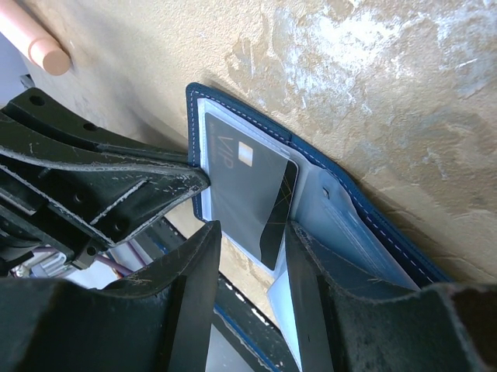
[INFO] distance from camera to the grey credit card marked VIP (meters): 0.147
